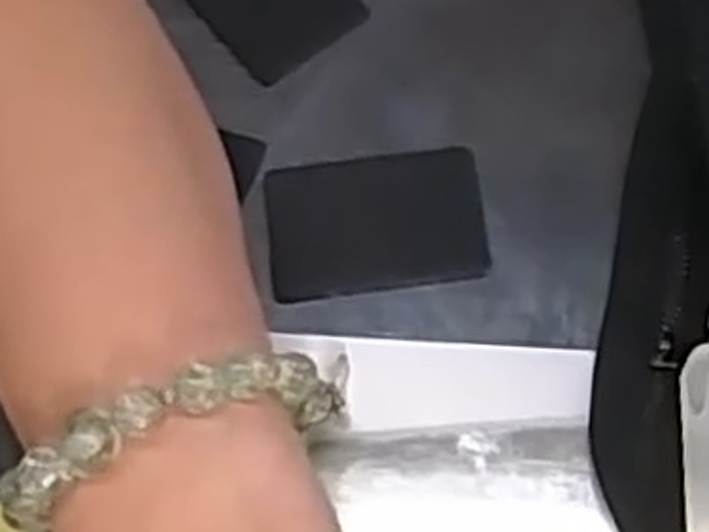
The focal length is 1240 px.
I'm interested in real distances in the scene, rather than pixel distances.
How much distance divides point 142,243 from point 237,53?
8.5cm

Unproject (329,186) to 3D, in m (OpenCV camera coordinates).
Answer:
(-0.006, -0.020, 0.307)

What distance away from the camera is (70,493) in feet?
0.776

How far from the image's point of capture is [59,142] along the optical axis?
0.878ft

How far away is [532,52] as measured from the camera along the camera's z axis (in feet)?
1.060

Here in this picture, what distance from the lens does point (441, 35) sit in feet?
1.088

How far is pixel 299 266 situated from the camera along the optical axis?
11.80 inches

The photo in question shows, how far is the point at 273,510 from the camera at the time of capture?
9.20 inches

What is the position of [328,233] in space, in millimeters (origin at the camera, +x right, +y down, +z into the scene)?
(-6, -8, 303)

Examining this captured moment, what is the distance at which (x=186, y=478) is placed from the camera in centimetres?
23.4

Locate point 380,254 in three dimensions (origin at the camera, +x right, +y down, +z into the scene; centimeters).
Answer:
(0.7, -0.3, 30.0)

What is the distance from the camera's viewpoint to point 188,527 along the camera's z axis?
9.11 inches

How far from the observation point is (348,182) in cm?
30.7
